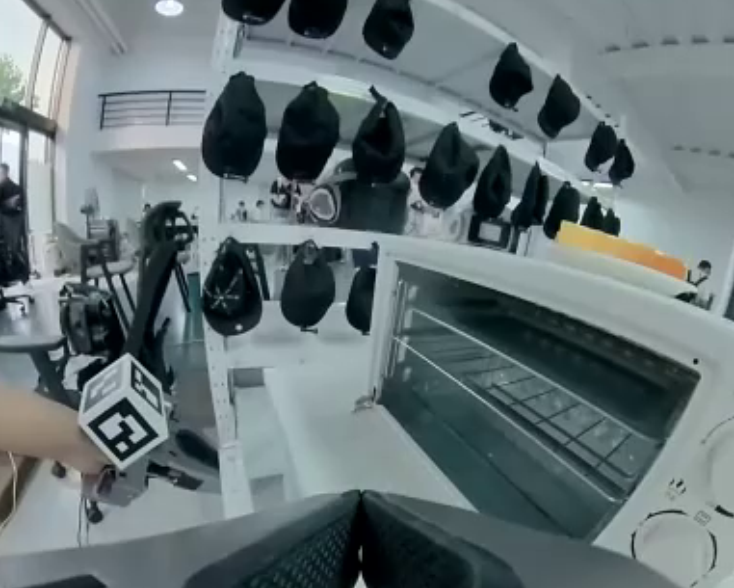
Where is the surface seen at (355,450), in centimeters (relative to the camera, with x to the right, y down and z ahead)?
(-1.5, 20.6, 35.0)

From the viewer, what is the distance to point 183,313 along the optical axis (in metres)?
2.20

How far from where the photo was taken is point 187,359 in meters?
1.66

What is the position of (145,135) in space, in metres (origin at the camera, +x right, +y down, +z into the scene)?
(-4.533, -3.504, 5.062)

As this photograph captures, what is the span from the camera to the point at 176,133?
5.30m

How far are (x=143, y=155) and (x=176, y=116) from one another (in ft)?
3.67

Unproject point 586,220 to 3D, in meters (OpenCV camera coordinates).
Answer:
(1.097, -0.410, 1.293)

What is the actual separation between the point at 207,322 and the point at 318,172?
0.51 meters

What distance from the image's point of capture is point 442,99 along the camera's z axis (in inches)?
60.69

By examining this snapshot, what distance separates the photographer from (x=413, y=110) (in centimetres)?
85.8

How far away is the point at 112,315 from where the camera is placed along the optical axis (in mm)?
1017

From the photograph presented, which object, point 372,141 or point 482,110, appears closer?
point 372,141

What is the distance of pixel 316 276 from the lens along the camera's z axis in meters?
0.79

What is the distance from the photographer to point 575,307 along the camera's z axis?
17.0 cm

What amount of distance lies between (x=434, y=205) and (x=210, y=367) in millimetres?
876

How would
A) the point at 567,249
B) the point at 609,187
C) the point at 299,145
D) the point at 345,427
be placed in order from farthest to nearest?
1. the point at 609,187
2. the point at 299,145
3. the point at 345,427
4. the point at 567,249

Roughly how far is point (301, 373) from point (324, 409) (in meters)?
0.14

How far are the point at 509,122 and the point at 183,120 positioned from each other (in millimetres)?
6444

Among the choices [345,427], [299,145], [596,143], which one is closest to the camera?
[345,427]

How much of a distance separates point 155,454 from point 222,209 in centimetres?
66.6

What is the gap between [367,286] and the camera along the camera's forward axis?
0.88 meters

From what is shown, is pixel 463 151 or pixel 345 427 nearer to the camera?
pixel 345 427
